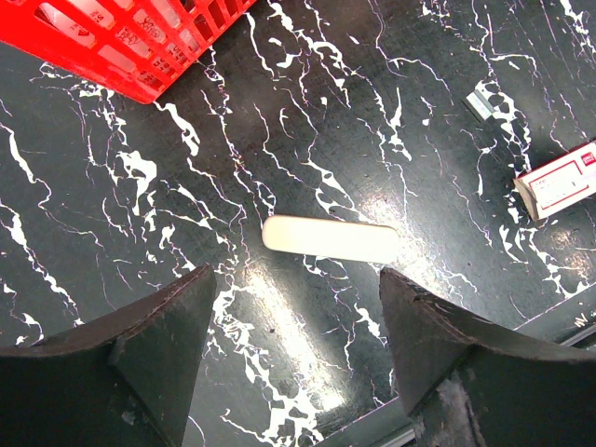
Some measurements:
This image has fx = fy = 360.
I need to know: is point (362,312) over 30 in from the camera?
no
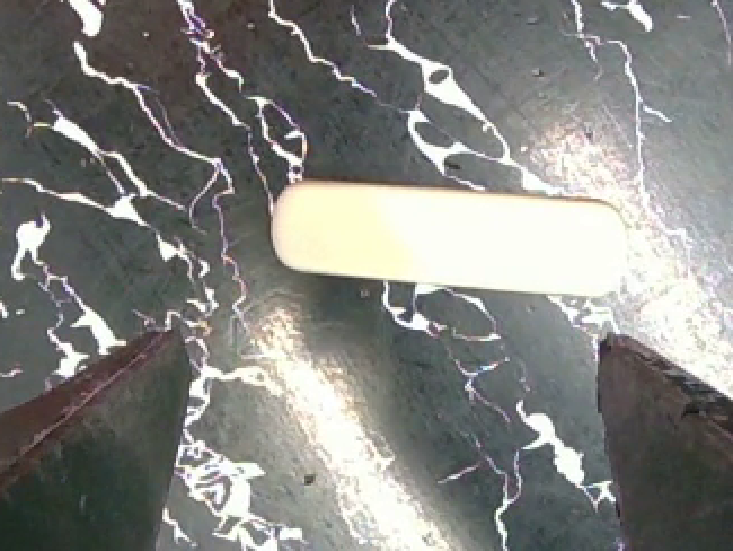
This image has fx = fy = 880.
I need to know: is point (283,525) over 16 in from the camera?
no
